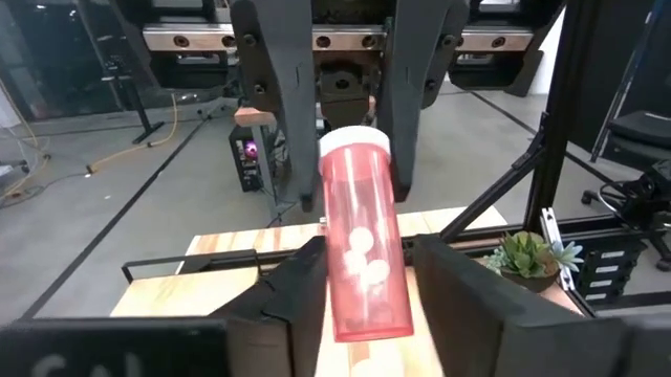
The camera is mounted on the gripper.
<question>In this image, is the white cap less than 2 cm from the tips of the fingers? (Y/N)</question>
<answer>N</answer>
